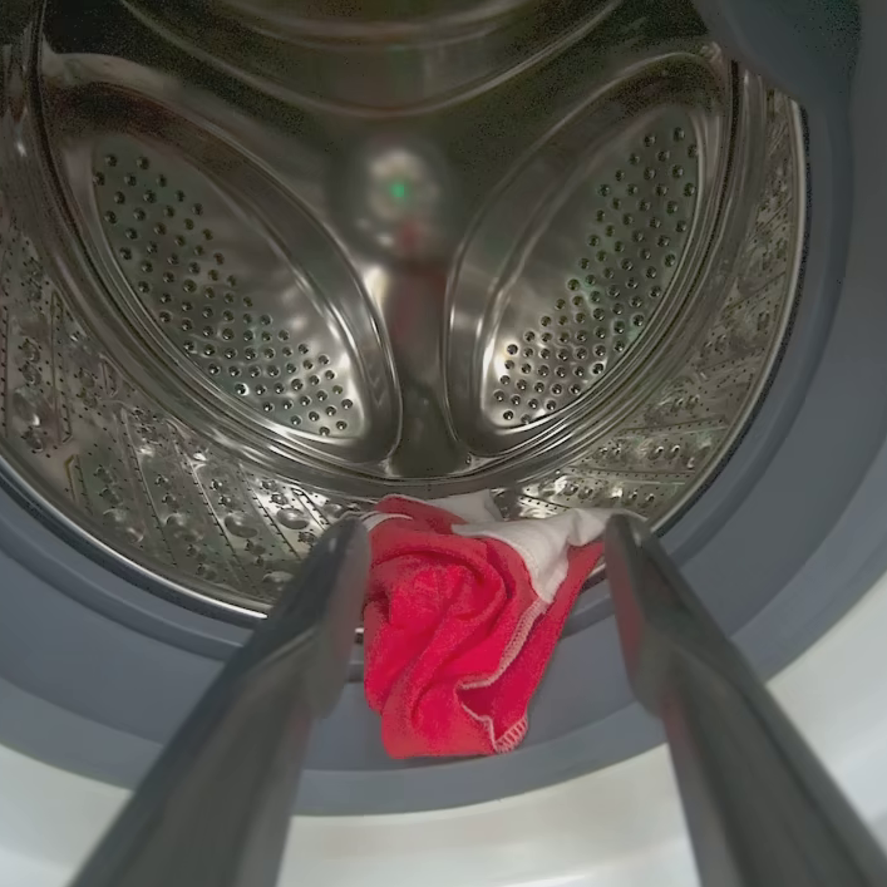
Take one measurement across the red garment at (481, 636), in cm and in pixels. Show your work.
Physical size ≈ 9.2 cm
Endpoints: (472, 755), (490, 522)
Size in pixels = √((490 − 472)² + (755 − 522)²) = 234 px
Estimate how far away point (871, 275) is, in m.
0.144
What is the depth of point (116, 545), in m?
0.253
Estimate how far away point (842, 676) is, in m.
0.192
